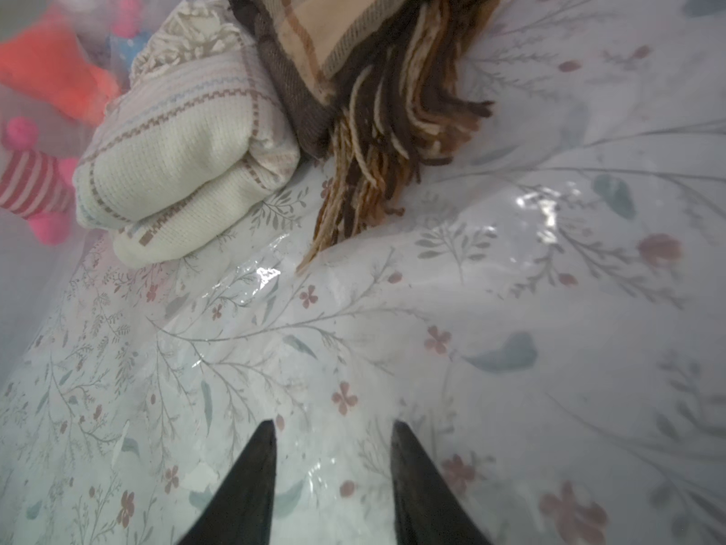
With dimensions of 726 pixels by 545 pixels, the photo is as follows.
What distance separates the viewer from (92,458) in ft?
0.759

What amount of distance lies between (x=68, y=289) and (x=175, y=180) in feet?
1.187

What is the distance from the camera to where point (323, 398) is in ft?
0.535

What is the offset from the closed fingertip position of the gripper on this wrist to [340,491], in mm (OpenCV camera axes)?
(-2, 45, 46)

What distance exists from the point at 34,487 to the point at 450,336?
1.294ft

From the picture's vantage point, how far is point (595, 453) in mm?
113

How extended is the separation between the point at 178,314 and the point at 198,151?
0.137m

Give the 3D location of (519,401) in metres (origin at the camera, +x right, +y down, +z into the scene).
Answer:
(0.060, 0.047, 0.127)

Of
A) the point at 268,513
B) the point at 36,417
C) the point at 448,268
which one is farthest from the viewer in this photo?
the point at 36,417

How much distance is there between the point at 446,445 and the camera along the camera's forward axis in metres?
0.131

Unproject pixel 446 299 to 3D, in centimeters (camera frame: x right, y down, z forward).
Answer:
(4.0, 1.2, 15.5)

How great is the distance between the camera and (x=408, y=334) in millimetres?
157

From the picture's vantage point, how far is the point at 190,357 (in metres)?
0.223

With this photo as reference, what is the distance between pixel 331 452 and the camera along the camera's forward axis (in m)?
0.150

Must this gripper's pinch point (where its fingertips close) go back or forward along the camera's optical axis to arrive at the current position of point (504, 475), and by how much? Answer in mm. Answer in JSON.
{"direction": "forward", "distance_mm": 25}

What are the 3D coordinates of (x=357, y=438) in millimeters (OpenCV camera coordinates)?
(-3, 74, 148)

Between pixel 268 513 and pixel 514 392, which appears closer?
pixel 268 513

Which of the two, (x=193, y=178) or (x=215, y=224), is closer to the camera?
(x=193, y=178)

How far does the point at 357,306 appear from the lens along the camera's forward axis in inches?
6.91

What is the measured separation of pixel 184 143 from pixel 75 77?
12.71 inches

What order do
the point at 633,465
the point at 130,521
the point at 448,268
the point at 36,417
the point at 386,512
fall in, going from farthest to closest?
1. the point at 36,417
2. the point at 130,521
3. the point at 448,268
4. the point at 386,512
5. the point at 633,465

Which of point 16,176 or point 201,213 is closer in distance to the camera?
point 201,213

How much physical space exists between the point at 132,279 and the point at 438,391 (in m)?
0.344

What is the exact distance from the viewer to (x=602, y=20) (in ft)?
0.574

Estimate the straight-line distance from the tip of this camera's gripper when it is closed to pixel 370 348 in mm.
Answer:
69

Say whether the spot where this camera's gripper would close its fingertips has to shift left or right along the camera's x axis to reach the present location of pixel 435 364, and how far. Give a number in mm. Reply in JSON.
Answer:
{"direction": "right", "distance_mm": 42}

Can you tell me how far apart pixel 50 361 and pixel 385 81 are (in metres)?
0.478
